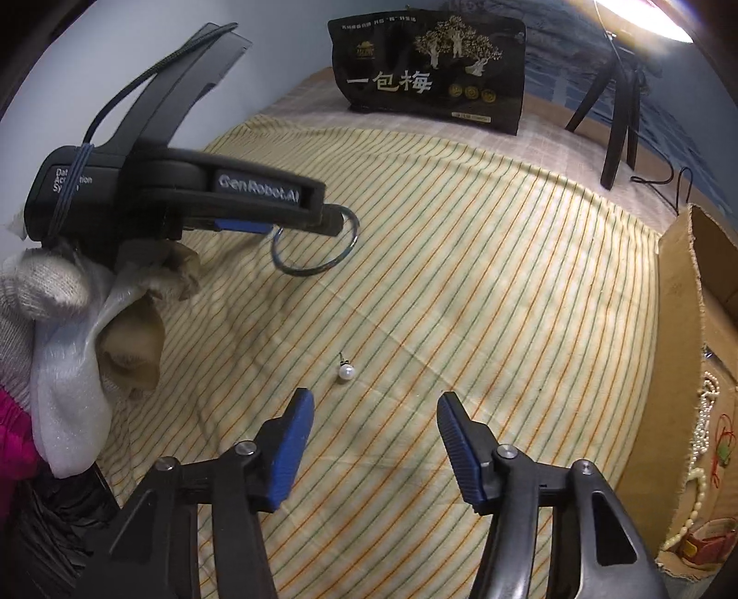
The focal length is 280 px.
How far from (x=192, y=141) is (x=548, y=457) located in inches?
22.20

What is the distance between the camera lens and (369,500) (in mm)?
127

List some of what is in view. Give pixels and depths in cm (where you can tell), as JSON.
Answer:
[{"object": "cardboard box", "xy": [682, 295]}, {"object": "pearl earring", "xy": [346, 371], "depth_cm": 15.6}]

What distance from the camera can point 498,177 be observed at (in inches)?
8.20

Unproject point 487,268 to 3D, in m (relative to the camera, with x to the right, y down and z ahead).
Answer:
(0.076, -0.034, 0.173)

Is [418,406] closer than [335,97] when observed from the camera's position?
Yes

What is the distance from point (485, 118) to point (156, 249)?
1.107ft

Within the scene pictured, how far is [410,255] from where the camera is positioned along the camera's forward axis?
18.7 cm

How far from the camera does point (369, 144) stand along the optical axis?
256 millimetres

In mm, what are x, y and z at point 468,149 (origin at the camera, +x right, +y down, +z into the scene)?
(95, -167, 230)

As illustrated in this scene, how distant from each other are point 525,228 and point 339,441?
0.19 metres

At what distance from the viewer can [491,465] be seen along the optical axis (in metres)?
0.07

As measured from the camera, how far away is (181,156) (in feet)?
0.22

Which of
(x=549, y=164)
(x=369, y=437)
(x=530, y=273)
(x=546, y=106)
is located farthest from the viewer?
(x=546, y=106)

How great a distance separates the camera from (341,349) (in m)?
0.17

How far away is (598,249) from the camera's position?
6.48 inches

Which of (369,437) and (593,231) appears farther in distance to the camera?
(593,231)

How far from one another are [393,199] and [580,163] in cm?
23.2
